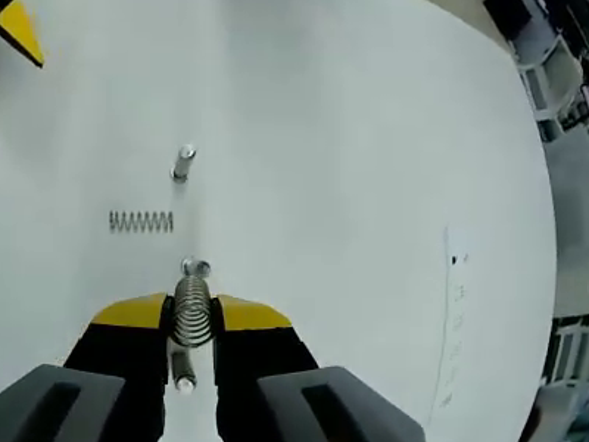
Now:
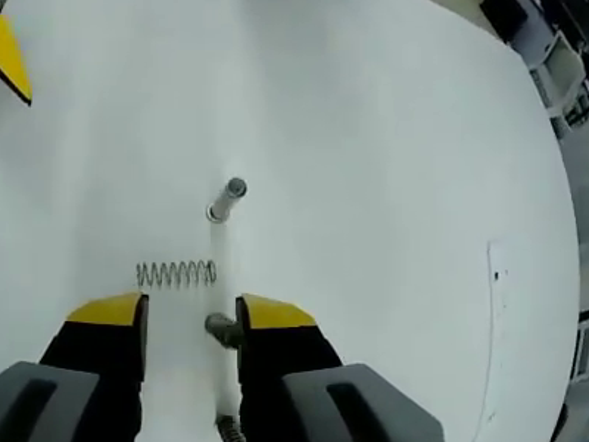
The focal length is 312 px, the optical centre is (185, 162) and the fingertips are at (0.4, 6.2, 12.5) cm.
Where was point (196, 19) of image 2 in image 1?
[179, 10]
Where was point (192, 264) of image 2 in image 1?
[155, 214]
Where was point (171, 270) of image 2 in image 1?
[138, 218]
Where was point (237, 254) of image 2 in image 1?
[198, 214]
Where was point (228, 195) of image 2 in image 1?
[182, 157]
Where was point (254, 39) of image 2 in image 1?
[230, 28]
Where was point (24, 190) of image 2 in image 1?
[26, 149]
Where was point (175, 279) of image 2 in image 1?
[140, 226]
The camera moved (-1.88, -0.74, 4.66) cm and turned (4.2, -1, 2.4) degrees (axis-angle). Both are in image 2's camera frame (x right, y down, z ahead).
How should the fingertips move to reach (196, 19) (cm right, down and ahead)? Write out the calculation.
In image 1: (179, 10)
Lens distortion: too large to triangulate
Depth by eye ≈ 29.6 cm
Right of the camera ≈ 1.1 cm
Down from the camera ≈ -14.6 cm
Offset = (right, down, depth) − fingertips = (1.1, -14.6, 29.6) − (0.4, 6.2, 12.5) = (0.7, -20.8, 17.1) cm
Between the fingers? no
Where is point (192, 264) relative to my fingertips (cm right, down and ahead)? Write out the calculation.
In image 1: (155, 214)
Lens distortion: too large to triangulate
Depth by eye ≈ 20.8 cm
Right of the camera ≈ 0.4 cm
Down from the camera ≈ 7.0 cm
Offset = (right, down, depth) − fingertips = (0.4, 7.0, 20.8) − (0.4, 6.2, 12.5) = (0.0, 0.8, 8.3) cm
Between the fingers? no
